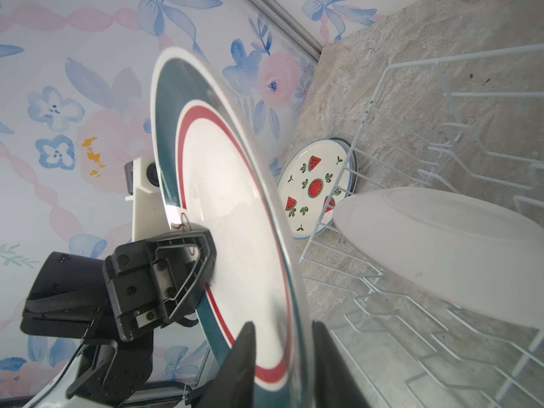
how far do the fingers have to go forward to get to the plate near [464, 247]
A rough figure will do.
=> It's 5 centimetres.
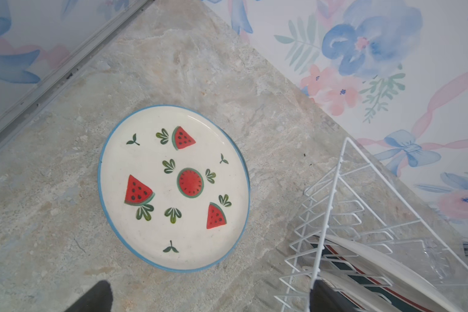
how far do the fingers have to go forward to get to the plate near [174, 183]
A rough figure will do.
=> It's 17 centimetres.
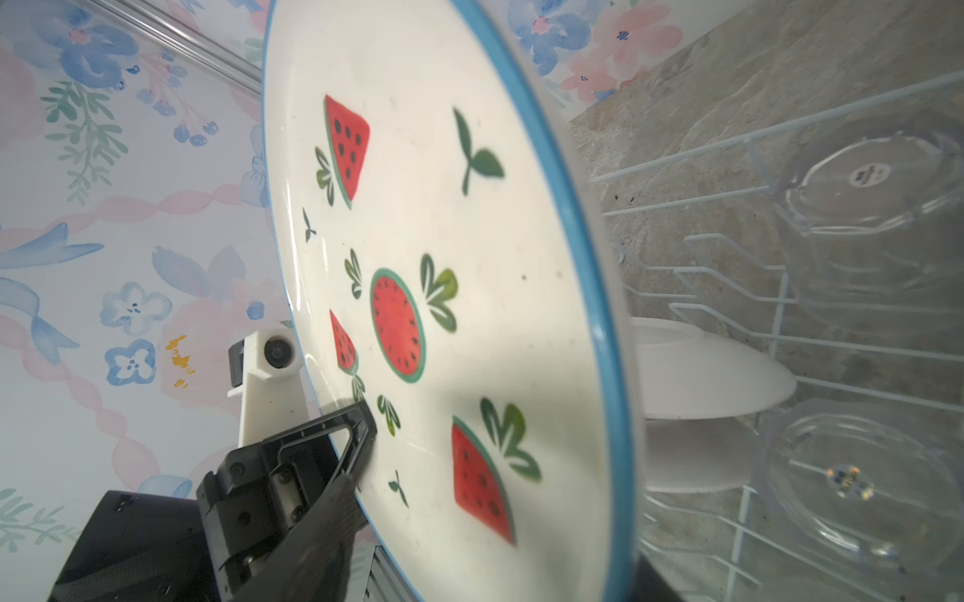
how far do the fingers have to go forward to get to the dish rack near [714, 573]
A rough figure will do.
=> It's 8 centimetres.
